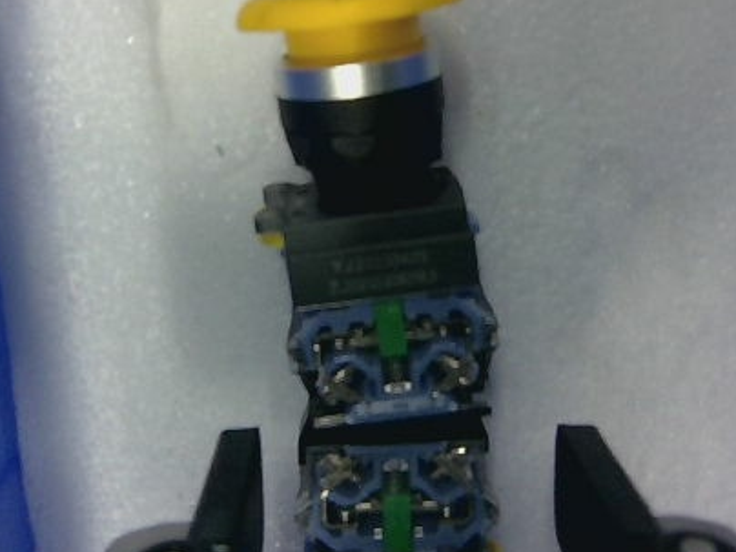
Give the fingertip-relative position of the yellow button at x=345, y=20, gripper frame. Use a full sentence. Getting the fingertips onto the yellow button at x=345, y=20 requires moving 1.2 cm to the left, 8.4 cm up and 1.5 cm back.
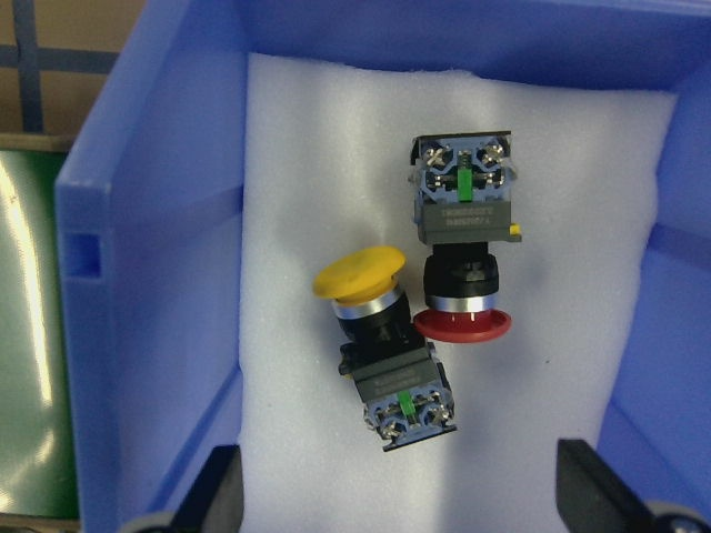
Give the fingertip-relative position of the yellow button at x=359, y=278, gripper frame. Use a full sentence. Getting the fingertips onto the yellow button at x=359, y=278 requires moving 1.1 cm to the left, 4.9 cm up and 4.3 cm forward.
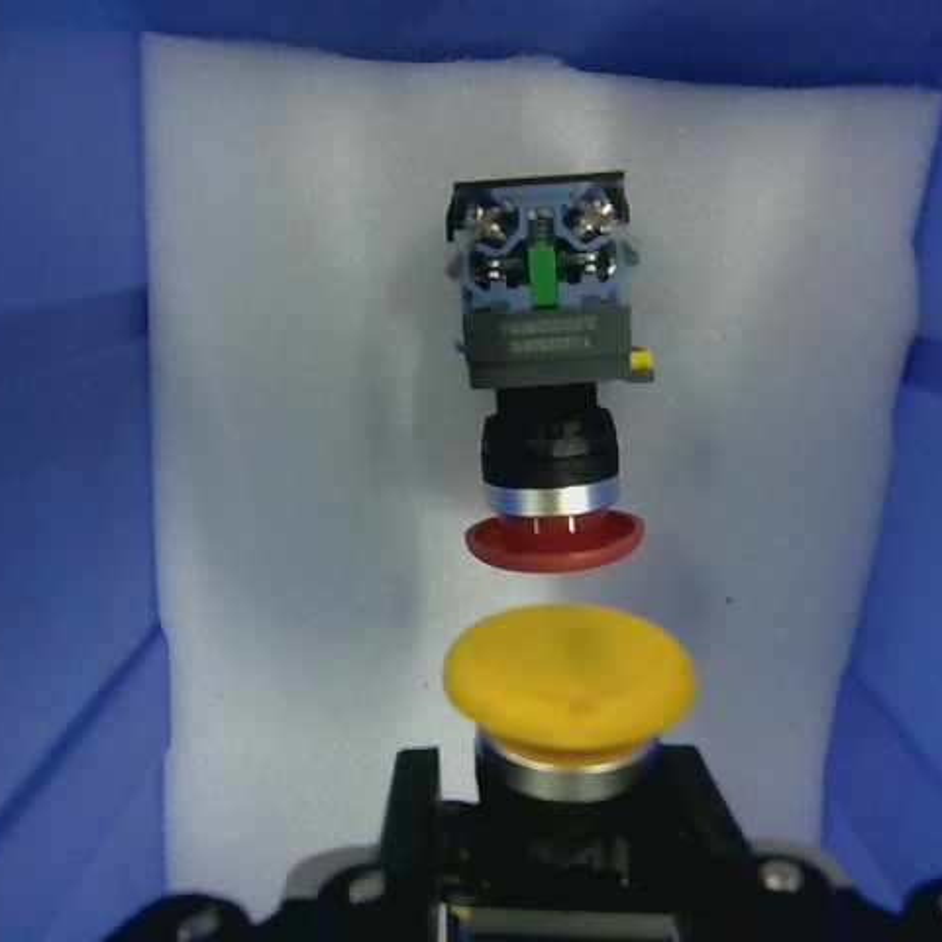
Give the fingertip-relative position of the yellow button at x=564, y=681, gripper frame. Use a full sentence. Getting the fingertips onto the yellow button at x=564, y=681 requires moving 0.2 cm to the right, 2.7 cm up and 1.6 cm back.
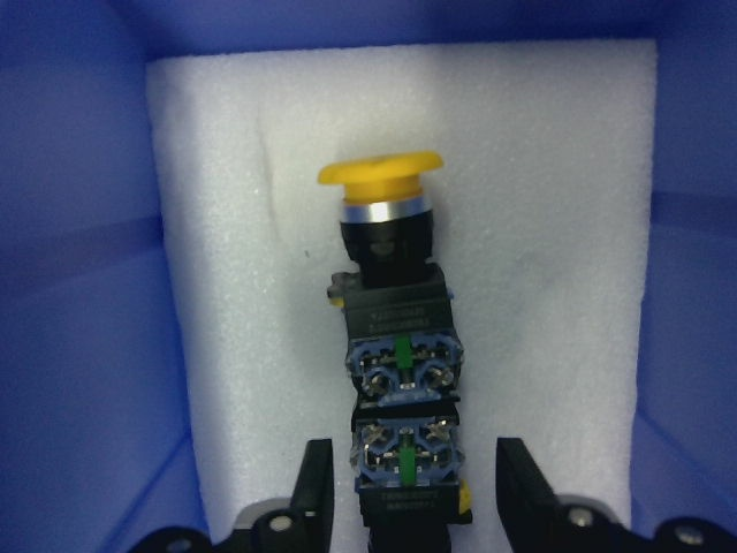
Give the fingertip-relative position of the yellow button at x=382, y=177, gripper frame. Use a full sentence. Getting the fingertips onto the yellow button at x=382, y=177 requires moving 0.9 cm to the left, 8.7 cm up and 0.4 cm forward.
